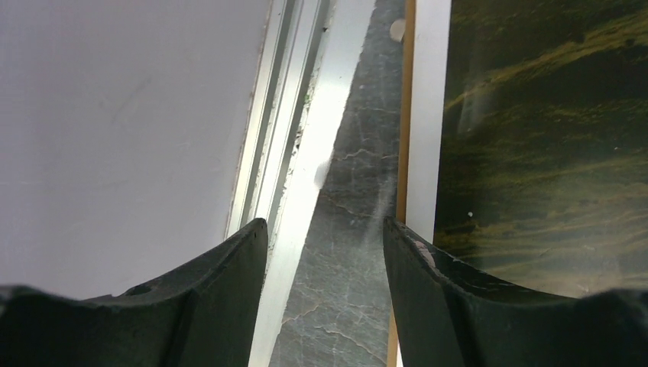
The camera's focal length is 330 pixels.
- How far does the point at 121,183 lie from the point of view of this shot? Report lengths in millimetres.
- 164 millimetres, roughly.
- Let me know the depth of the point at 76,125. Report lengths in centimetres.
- Its depth is about 13.4 centimetres.
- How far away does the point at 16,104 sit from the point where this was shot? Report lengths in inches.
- Depth: 4.5 inches.
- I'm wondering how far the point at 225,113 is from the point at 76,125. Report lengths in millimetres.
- 88 millimetres or so.
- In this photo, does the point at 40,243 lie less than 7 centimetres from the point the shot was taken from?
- no
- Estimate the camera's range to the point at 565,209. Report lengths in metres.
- The camera is 0.120 metres from the point at 565,209.
